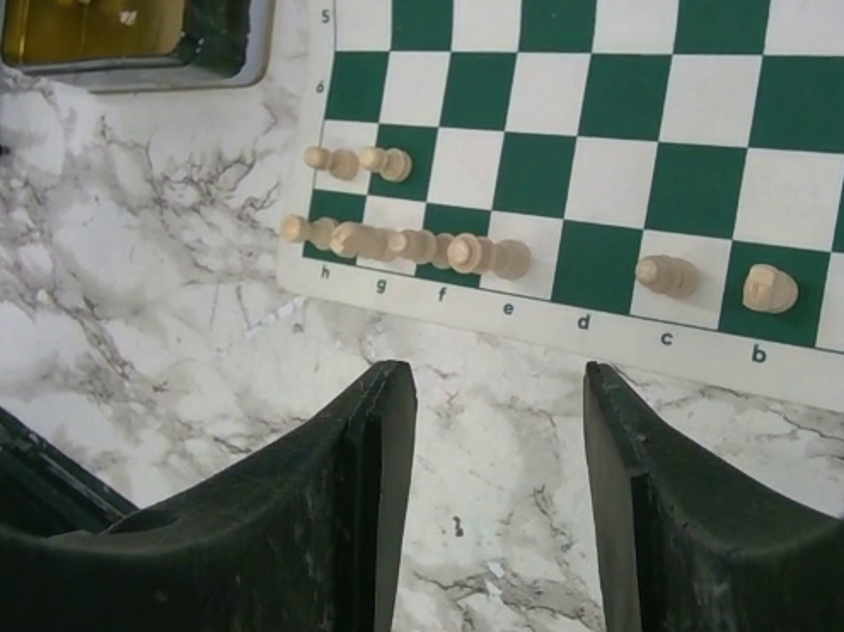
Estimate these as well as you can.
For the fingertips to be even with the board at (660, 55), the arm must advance 0.191 m.
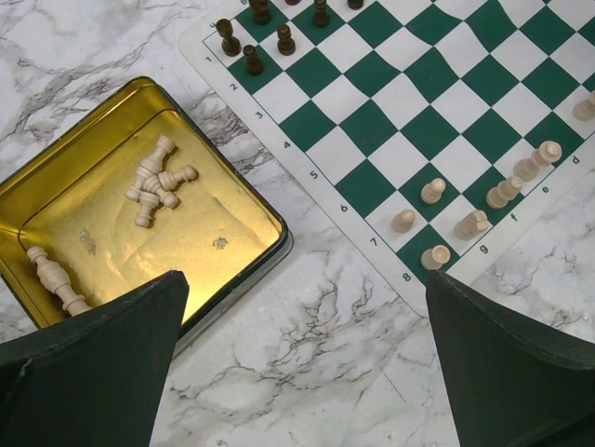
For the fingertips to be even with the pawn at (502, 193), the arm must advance 0.130 m.
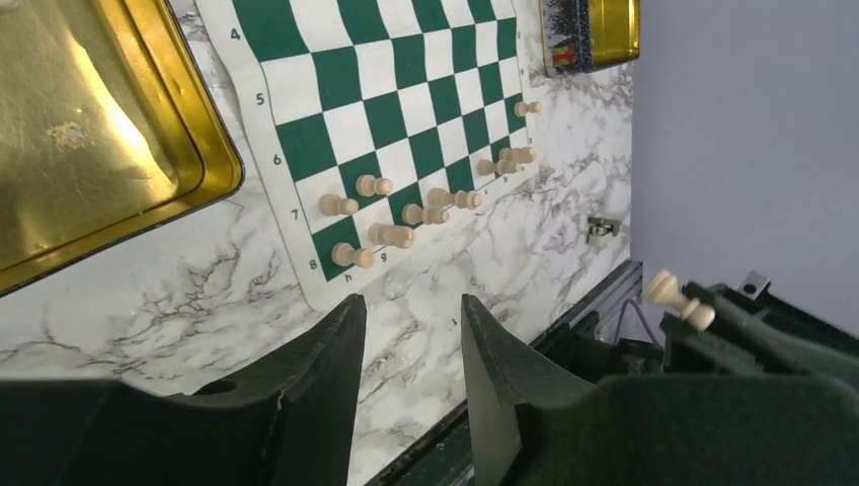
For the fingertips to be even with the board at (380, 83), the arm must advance 0.224 m.
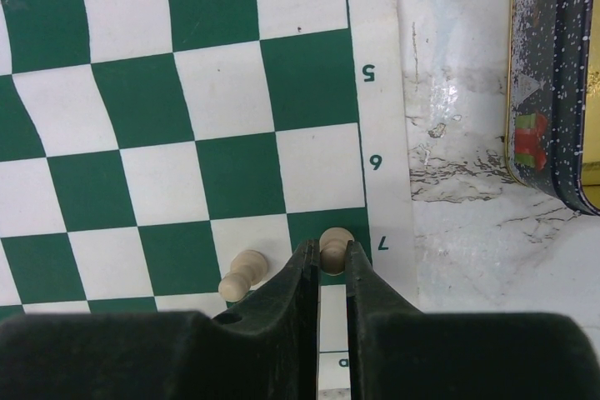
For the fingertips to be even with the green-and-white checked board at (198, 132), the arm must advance 0.045 m.
